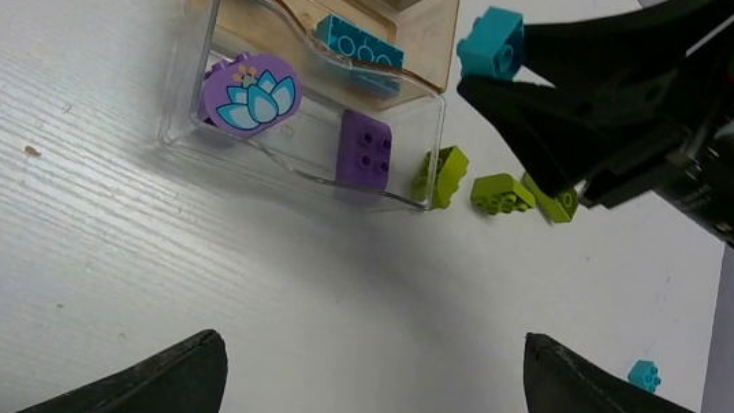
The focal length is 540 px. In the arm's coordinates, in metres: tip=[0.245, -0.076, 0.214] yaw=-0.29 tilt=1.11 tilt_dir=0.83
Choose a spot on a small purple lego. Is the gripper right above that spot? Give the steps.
Small purple lego: pixel (252, 93)
Spot straight below the gripper: (147, 325)
Error right in the image ≈ 0.041 m
Error up in the image ≈ 0.132 m
Image right, in the arm's axes = (cos(yaw), sin(yaw)) = (cos(-0.29), sin(-0.29)) = (0.958, -0.286)
Image up, in the arm's axes = (-sin(yaw), cos(yaw)) = (0.286, 0.958)
Move = error right · image right + error up · image up = 0.041 · (0.958, -0.286) + 0.132 · (0.286, 0.958) = (0.077, 0.115) m
Target = tip + move = (0.245, -0.076) + (0.077, 0.115) = (0.322, 0.039) m
Distance to move = √(0.077² + 0.115²) = 0.138 m
Lined up (within 0.02 m)? 0.138 ≥ 0.02, so no
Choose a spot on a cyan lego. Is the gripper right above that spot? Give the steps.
Cyan lego: pixel (491, 52)
Spot straight below the gripper: (147, 325)
Error right in the image ≈ 0.109 m
Error up in the image ≈ 0.135 m
Image right, in the arm's axes = (cos(yaw), sin(yaw)) = (cos(-0.29), sin(-0.29)) = (0.958, -0.286)
Image up, in the arm's axes = (-sin(yaw), cos(yaw)) = (0.286, 0.958)
Move = error right · image right + error up · image up = 0.109 · (0.958, -0.286) + 0.135 · (0.286, 0.958) = (0.143, 0.098) m
Target = tip + move = (0.245, -0.076) + (0.143, 0.098) = (0.388, 0.022) m
Distance to move = √(0.143² + 0.098²) = 0.173 m
Lined up (within 0.02 m)? 0.173 ≥ 0.02, so no
